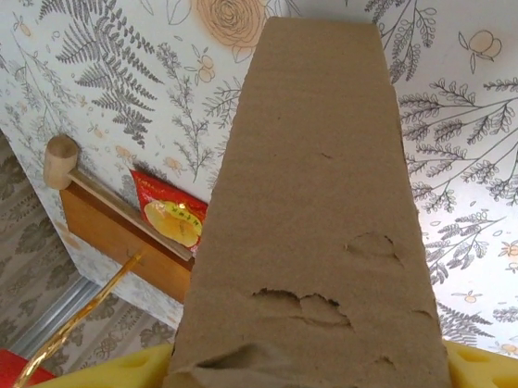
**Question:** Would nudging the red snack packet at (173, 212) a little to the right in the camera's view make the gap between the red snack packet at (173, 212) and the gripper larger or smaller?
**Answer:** Smaller

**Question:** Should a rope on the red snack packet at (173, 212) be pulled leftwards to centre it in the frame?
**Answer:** No

